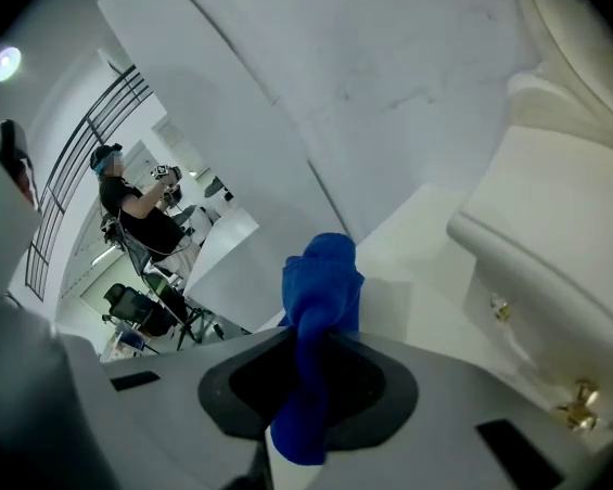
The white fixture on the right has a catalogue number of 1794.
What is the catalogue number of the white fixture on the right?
Its catalogue number is 1794.

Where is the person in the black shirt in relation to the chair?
The person in the black shirt is sitting on the chair.

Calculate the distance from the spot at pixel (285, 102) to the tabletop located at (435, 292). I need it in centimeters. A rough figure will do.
50 centimetres.

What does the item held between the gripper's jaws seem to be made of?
It seems to be made of soft fabric.

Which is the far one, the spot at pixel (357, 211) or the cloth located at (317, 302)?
The spot at pixel (357, 211).

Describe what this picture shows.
A gripper with black tips holds a blue cloth near a white toilet-like fixture with brass-coloured fittings, while a person in a cap sits in the background near a railing.

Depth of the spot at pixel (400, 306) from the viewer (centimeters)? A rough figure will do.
12 centimetres.

